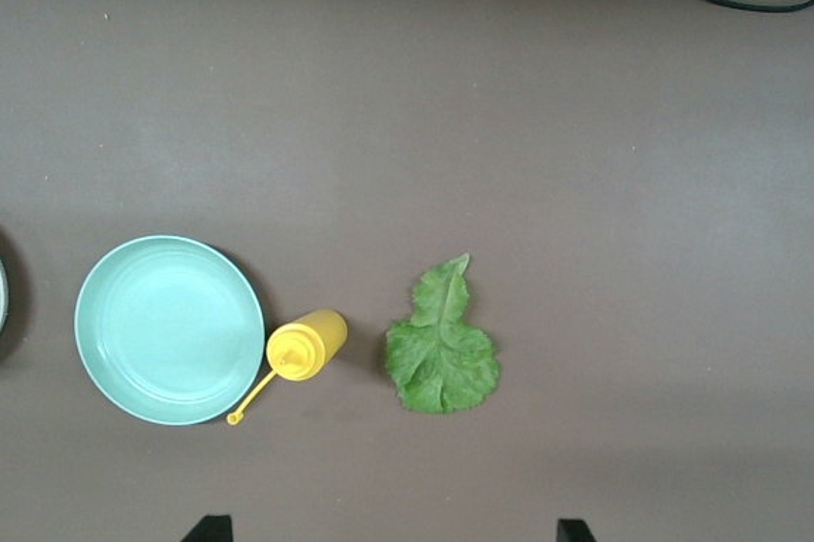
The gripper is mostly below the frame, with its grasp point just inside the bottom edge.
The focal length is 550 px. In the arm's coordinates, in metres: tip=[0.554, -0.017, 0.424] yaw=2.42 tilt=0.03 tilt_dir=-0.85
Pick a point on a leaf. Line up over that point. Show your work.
Leaf: at (440, 363)
Spot straight below the gripper: (432, 344)
Offset right in the picture: about 0.008 m
Offset up in the picture: about -0.021 m
Picture right, in the arm's axes = (cos(yaw), sin(yaw)) = (cos(2.42), sin(2.42)) = (-0.751, 0.661)
Picture up, in the arm's axes = (-sin(yaw), cos(yaw)) = (-0.661, -0.751)
Move = offset right * picture right + offset up * picture up = 0.008 * (-0.751, 0.661) + (-0.021) * (-0.661, -0.751) = (0.008, 0.021) m
New position = tip + move = (0.554, -0.017) + (0.008, 0.021) = (0.562, 0.004) m
Length of the move = sqrt(0.008^2 + 0.021^2) = 0.022 m
Lined up to begin with (within 0.02 m)? 0.022 >= 0.02, so no
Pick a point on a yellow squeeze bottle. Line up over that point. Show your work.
Yellow squeeze bottle: at (305, 343)
Spot straight below the gripper: (432, 344)
Offset right in the picture: about -0.097 m
Offset up in the picture: about 0.020 m
Picture right, in the arm's axes = (cos(yaw), sin(yaw)) = (cos(2.42), sin(2.42)) = (-0.751, 0.661)
Picture up, in the arm's axes = (-sin(yaw), cos(yaw)) = (-0.661, -0.751)
Move = offset right * picture right + offset up * picture up = -0.097 * (-0.751, 0.661) + 0.020 * (-0.661, -0.751) = (0.060, -0.079) m
New position = tip + move = (0.554, -0.017) + (0.060, -0.079) = (0.614, -0.096) m
Length of the move = sqrt(0.060^2 + (-0.079)^2) = 0.099 m
Lined up to begin with (within 0.02 m)? 0.099 >= 0.02, so no
